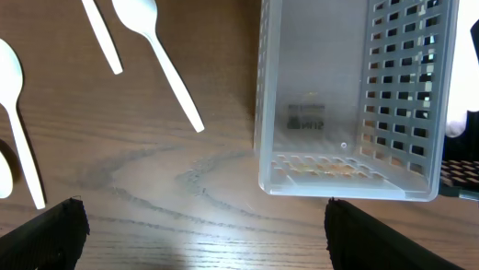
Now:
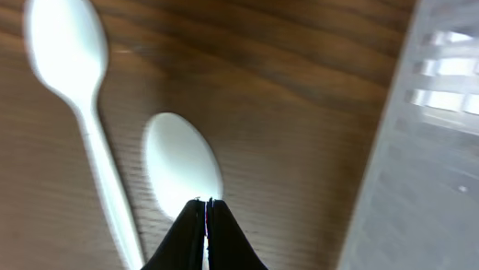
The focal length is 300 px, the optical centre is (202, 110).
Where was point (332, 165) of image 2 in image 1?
out of view
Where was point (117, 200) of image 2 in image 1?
[100, 27]
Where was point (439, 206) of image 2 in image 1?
[285, 6]
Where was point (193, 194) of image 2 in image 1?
[142, 16]
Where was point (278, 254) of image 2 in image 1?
[198, 48]
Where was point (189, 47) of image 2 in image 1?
out of view
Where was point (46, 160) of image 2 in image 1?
[56, 9]
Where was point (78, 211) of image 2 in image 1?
[78, 38]
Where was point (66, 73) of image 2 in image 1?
out of view
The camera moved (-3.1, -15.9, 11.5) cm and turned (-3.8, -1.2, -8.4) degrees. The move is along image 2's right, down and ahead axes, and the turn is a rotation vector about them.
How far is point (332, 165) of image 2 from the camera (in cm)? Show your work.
Same point in image 1: out of view, so can't triangulate
Depth ~ 16.2 cm
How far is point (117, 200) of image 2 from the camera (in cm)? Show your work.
Same point in image 1: (100, 27)
Lens distortion: small
Without the rotation = (100, 27) rotated by (3.8, 1.2, 8.4) degrees = (120, -8)
Disparity in y = -8 - 200 = -208 px
Pixels from centre = -8 - 110 = -118 px
Depth = (focal length * move down - pixels from centre * move ahead) / disparity = (300 * (-15.9) - (-118) * 11.5) / (-208) = (-4770 - (-1357)) / (-208) = -3413 / (-208) = 16.4 cm
